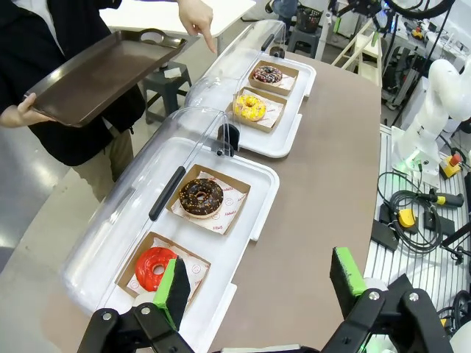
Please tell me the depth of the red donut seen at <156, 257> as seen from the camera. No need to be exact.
48 cm
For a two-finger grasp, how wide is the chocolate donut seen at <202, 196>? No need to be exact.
9 cm
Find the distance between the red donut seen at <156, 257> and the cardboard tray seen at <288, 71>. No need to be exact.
72 cm
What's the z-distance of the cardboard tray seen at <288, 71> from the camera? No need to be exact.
85 cm
